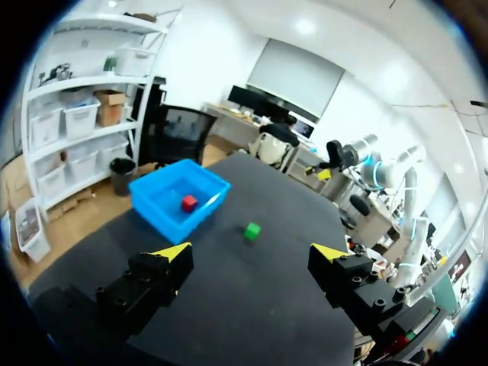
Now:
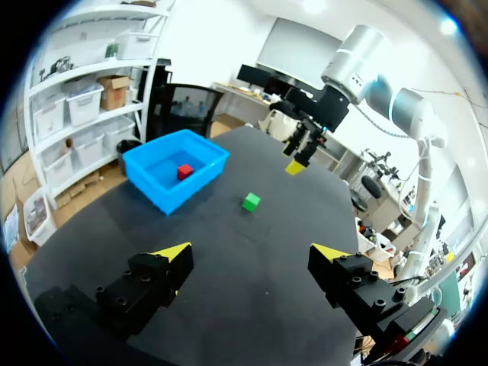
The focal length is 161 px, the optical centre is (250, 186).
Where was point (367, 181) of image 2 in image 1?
[356, 199]
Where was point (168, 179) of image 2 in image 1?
[173, 209]
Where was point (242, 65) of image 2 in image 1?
[233, 87]
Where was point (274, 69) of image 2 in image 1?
[264, 91]
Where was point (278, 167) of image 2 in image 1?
[273, 194]
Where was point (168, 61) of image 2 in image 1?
[164, 80]
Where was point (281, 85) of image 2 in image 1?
[271, 107]
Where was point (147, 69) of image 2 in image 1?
[143, 87]
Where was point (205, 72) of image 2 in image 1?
[197, 93]
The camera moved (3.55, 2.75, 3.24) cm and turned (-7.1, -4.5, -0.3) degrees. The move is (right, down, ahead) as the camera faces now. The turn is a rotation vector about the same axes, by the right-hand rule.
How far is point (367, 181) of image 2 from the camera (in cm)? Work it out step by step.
Same point in image 1: (356, 199)
Lens distortion: too large to triangulate
Estimated depth ≈ 139.7 cm
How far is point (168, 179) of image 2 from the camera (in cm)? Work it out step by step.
Same point in image 1: (173, 209)
Lens distortion: too large to triangulate
Estimated depth ≈ 36.5 cm
